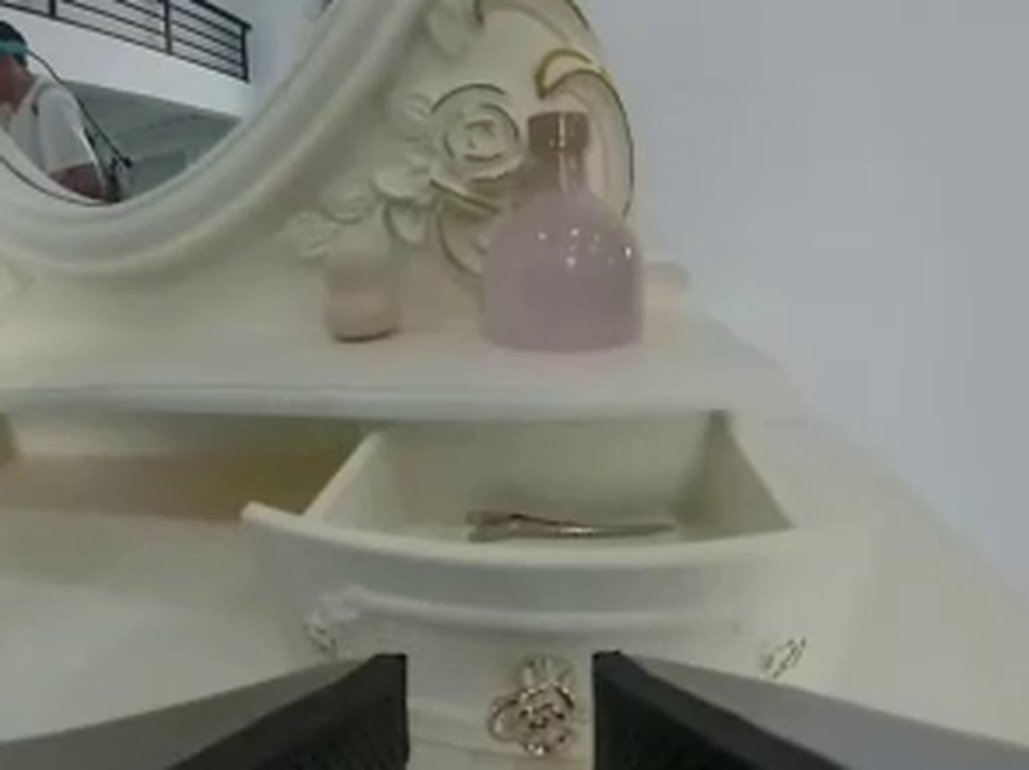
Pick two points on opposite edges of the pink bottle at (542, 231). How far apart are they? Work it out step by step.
Physical size ≈ 6.4 cm
Opposite edges: (491, 231), (628, 231)
Size in the image = 628 − 491 = 137 px
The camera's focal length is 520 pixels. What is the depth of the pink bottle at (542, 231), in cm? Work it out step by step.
Depth = focal length × physical size ÷ size in the image = 520 × 6.4 ÷ 137 = 24.3 cm
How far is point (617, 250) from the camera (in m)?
0.227
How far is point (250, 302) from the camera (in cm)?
32.4
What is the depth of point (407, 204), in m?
0.293
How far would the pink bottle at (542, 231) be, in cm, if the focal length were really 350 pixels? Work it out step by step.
Depth = focal length × physical size ÷ size in the image = 350 × 6.4 ÷ 137 = 16.4 cm
